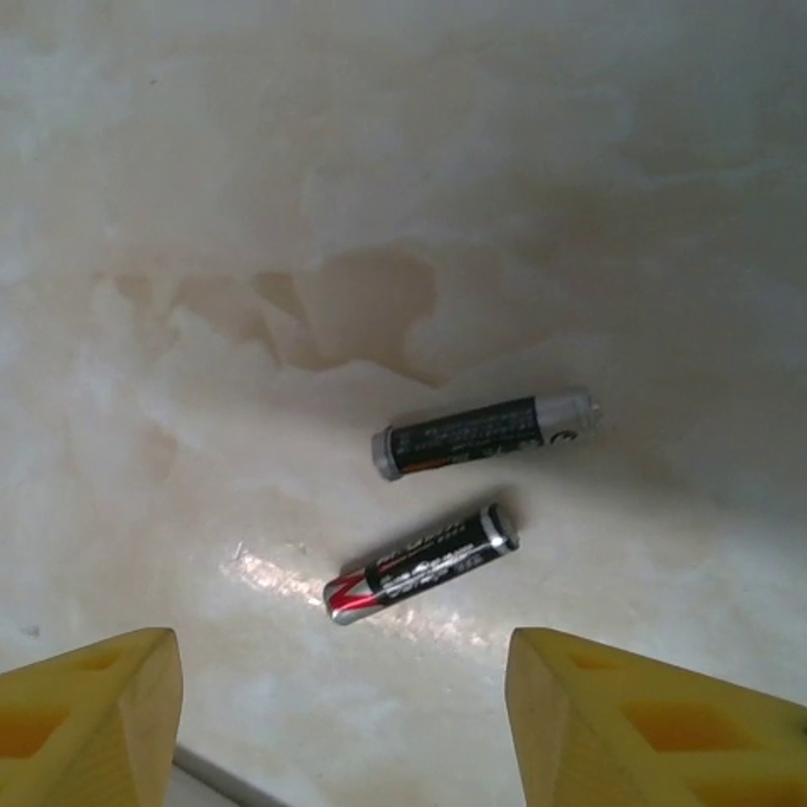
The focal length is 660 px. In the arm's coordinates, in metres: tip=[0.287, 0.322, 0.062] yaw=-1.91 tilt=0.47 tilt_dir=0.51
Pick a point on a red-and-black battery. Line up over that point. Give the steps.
Red-and-black battery: pixel (421, 564)
Where the gripper would land: (419, 556)
Offset right in the image: about 0.000 m
Offset up in the image: about -0.002 m
Image right, in the arm's axes = (cos(yaw), sin(yaw)) = (cos(-1.91), sin(-1.91)) = (-0.333, -0.943)
Image up, in the arm's axes = (-sin(yaw), cos(yaw)) = (0.943, -0.333)
Move = offset right * image right + offset up * image up = 0.000 * (-0.333, -0.943) + (-0.002) * (0.943, -0.333) = (-0.002, 0.001) m
Goal = tip + move = (0.287, 0.322) + (-0.002, 0.001) = (0.285, 0.323) m
Length of the move = sqrt((-0.002)^2 + 0.001^2) = 0.002 m
Already lined up (within 0.02 m)? 0.002 < 0.02, so yes
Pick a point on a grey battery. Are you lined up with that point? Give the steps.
Grey battery: pixel (483, 432)
Where the gripper would land: (419, 556)
Offset right in the image: about 0.012 m
Offset up in the image: about 0.026 m
Image right, in the arm's axes = (cos(yaw), sin(yaw)) = (cos(-1.91), sin(-1.91)) = (-0.333, -0.943)
Image up, in the arm's axes = (-sin(yaw), cos(yaw)) = (0.943, -0.333)
Move = offset right * image right + offset up * image up = 0.012 * (-0.333, -0.943) + 0.026 * (0.943, -0.333) = (0.021, -0.020) m
Goal = tip + move = (0.287, 0.322) + (0.021, -0.020) = (0.308, 0.302) m
Length of the move = sqrt(0.021^2 + (-0.020)^2) = 0.029 m
Lined up (within 0.02 m)? 0.029 >= 0.02, so no
